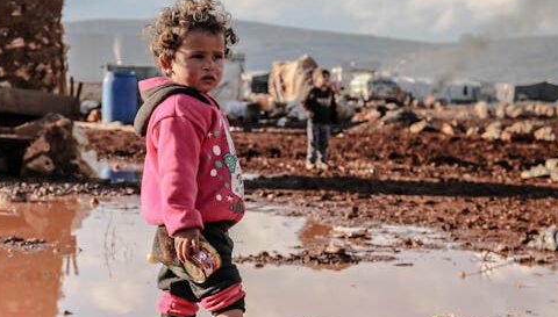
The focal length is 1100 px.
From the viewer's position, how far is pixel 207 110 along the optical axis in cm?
428

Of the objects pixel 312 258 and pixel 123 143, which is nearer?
pixel 312 258

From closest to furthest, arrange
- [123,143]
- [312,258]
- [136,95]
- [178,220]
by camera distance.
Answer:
[178,220]
[312,258]
[123,143]
[136,95]

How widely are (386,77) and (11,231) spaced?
5951 cm

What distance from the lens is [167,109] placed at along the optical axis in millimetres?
4247

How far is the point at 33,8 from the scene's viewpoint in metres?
16.3

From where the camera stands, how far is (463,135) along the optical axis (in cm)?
2666

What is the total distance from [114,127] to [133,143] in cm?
524

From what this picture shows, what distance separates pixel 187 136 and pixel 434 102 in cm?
5563

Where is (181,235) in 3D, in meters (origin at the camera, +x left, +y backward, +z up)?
(0.36, -4.09, -0.29)

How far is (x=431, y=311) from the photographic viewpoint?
6.50 m

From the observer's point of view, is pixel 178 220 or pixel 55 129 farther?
pixel 55 129

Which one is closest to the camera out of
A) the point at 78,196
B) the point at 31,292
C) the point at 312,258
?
the point at 31,292

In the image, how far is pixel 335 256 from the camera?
8.40m

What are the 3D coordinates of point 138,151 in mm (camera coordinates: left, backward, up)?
(2629, -20588, 131)

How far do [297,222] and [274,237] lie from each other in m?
1.18

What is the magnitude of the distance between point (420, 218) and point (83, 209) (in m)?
3.42

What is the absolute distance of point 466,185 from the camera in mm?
14922

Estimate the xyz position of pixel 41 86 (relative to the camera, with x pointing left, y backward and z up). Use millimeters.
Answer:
(3550, -16321, 1077)

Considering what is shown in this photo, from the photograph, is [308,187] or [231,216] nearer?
[231,216]

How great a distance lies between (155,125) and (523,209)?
8556mm

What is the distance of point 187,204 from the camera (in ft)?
13.5

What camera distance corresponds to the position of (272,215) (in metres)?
11.3
